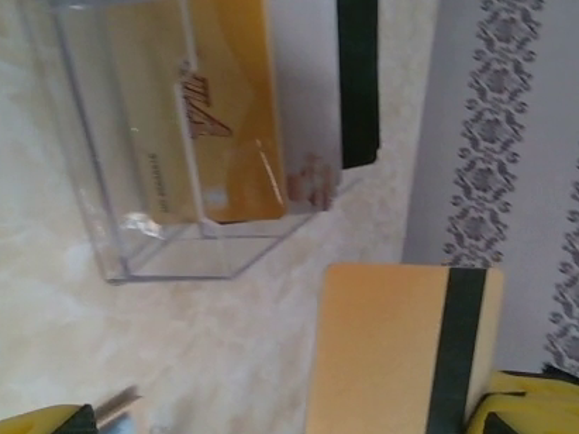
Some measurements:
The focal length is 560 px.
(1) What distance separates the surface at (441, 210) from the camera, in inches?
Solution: 27.0 inches
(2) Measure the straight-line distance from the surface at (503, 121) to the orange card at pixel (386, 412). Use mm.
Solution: 595 millimetres
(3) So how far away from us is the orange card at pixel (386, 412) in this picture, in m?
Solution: 0.133 metres
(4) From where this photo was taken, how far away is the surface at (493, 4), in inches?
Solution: 26.2 inches
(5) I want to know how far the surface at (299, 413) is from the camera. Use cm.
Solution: 42.2 centimetres
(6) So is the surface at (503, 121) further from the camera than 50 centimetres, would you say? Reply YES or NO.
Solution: YES
